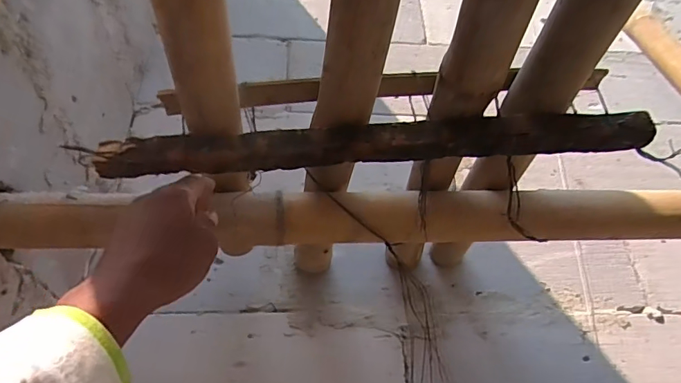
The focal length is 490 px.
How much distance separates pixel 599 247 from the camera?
889mm

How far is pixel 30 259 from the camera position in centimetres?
60.0

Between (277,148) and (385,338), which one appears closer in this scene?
(277,148)

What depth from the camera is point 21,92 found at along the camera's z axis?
55.3 cm

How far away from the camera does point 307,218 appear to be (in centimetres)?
54.6

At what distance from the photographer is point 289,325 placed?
2.486 ft

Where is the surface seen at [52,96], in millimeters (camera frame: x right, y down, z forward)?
(-365, -121, 622)

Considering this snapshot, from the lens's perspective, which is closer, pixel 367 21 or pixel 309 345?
pixel 367 21

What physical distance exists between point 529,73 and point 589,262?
0.543 m

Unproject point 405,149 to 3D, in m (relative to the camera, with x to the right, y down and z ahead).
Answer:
(0.061, -0.039, 0.454)

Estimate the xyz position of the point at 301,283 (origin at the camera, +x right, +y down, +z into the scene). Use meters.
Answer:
(-0.063, 0.150, 0.793)

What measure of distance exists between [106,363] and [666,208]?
0.611 meters

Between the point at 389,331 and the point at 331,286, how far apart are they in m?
0.116

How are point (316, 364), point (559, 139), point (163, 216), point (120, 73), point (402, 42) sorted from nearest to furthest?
point (163, 216), point (559, 139), point (316, 364), point (120, 73), point (402, 42)

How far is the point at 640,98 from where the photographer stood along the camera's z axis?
1125 mm

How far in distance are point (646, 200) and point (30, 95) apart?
0.737 metres

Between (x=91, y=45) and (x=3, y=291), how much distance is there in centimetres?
38.4

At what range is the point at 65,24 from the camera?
0.646 metres

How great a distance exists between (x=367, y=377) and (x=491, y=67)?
500 millimetres

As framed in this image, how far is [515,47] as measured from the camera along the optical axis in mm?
408

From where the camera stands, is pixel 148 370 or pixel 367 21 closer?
pixel 367 21

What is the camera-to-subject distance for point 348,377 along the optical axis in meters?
0.725

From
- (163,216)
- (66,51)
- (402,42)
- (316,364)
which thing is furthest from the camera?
(402,42)
